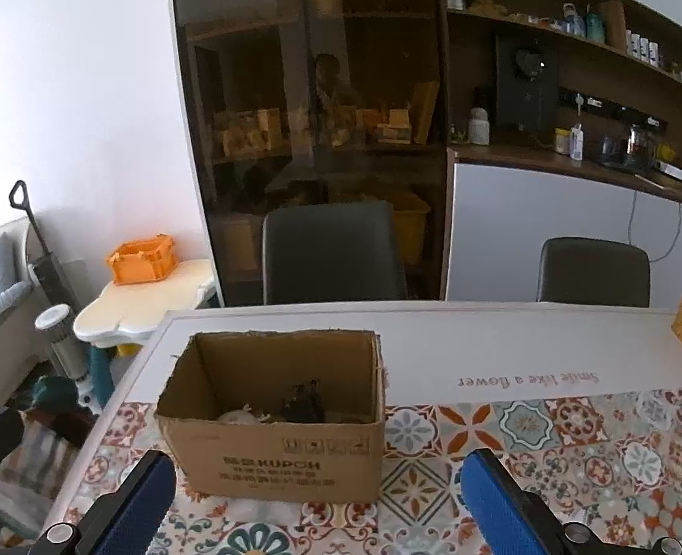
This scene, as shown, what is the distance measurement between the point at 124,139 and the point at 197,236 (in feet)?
2.001

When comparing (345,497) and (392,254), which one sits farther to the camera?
(392,254)

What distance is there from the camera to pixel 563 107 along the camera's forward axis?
129.7 centimetres

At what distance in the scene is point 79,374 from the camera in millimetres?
1412

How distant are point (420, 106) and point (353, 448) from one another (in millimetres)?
1180

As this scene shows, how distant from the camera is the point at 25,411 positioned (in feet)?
1.448

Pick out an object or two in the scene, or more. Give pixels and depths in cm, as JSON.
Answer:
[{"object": "cardboard box", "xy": [279, 468], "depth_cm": 35.4}]

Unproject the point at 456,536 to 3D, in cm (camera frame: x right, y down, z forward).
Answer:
(13.6, 28.1, 33.9)

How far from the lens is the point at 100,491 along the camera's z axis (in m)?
0.388

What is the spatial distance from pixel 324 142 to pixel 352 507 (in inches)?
43.96

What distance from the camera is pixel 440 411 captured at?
51.8cm

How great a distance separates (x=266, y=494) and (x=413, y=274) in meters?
1.179

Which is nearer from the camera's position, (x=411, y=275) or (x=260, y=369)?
(x=260, y=369)

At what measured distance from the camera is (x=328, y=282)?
107.4cm

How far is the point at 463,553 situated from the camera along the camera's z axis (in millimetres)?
319

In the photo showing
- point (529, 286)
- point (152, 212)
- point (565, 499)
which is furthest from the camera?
point (152, 212)

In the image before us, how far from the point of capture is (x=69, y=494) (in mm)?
374

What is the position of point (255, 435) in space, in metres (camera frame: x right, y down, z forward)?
(-0.081, 0.147, 0.330)
